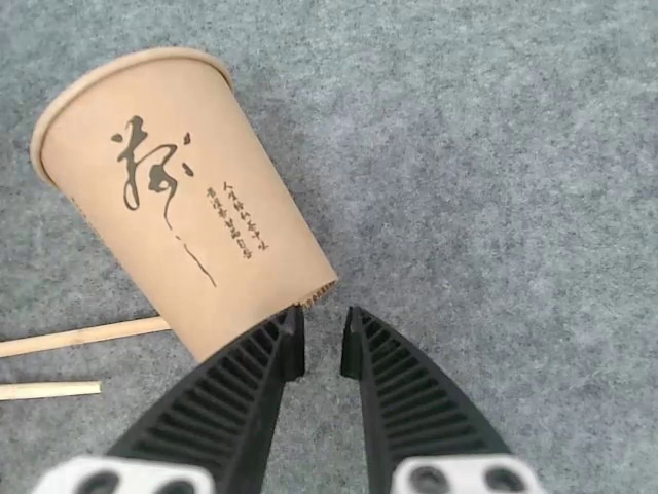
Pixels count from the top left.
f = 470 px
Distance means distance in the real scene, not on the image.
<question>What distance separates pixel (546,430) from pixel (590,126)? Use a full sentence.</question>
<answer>The actual distance between pixel (546,430) and pixel (590,126) is close to 5.0 in.</answer>
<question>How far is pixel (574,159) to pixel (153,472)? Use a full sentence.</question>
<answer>A string stretched from pixel (574,159) to pixel (153,472) would measure 7.7 in.</answer>
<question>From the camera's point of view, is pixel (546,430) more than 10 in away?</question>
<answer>no</answer>
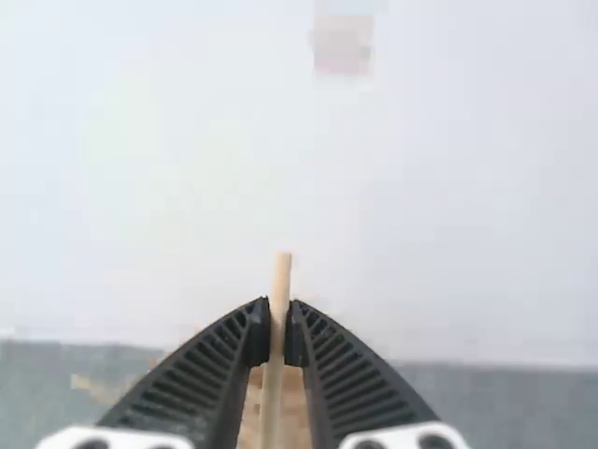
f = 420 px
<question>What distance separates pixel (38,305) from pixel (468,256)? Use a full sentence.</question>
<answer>The actual distance between pixel (38,305) and pixel (468,256) is close to 22.0 in.</answer>
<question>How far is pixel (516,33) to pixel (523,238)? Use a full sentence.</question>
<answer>A string stretched from pixel (516,33) to pixel (523,238) would measure 8.2 in.</answer>
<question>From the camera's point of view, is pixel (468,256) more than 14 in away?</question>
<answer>yes</answer>
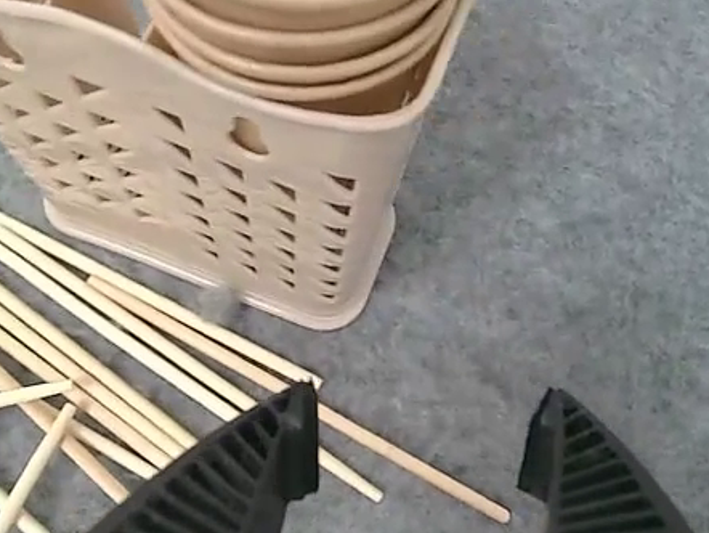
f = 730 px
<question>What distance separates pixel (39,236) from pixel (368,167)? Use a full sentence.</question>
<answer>The actual distance between pixel (39,236) and pixel (368,167) is close to 7.3 in.</answer>
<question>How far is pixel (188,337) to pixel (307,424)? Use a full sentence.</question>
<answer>A string stretched from pixel (188,337) to pixel (307,424) would measure 7.1 in.</answer>
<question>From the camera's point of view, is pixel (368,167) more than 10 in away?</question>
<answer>no</answer>
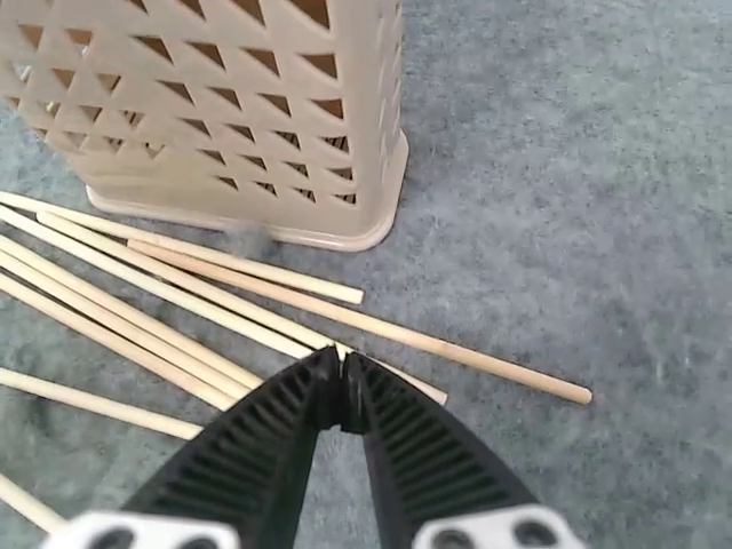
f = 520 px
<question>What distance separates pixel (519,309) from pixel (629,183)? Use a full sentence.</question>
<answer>The actual distance between pixel (519,309) and pixel (629,183) is close to 3.0 in.</answer>
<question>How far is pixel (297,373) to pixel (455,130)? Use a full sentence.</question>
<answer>A string stretched from pixel (297,373) to pixel (455,130) would measure 6.2 in.</answer>
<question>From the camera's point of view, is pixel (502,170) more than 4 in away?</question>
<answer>yes</answer>
